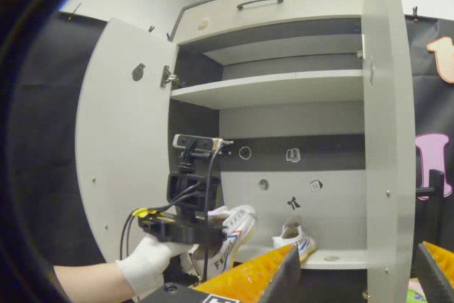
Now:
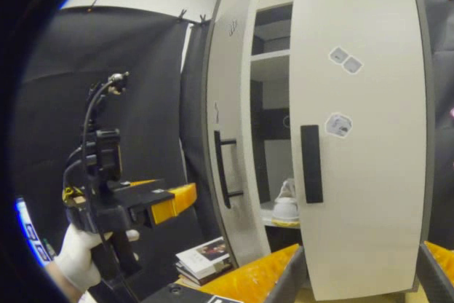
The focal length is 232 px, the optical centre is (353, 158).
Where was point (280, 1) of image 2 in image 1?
[236, 23]
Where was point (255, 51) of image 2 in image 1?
[213, 77]
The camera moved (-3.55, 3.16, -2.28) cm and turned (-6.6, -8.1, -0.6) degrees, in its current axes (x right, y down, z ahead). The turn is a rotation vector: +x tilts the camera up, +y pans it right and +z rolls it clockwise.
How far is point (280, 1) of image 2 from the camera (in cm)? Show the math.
Same point in image 1: (236, 23)
Lens distortion: too large to triangulate
Depth by eye ≈ 42.0 cm
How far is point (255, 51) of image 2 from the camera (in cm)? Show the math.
Same point in image 1: (213, 77)
Lens distortion: too large to triangulate
Depth by eye ≈ 66.7 cm
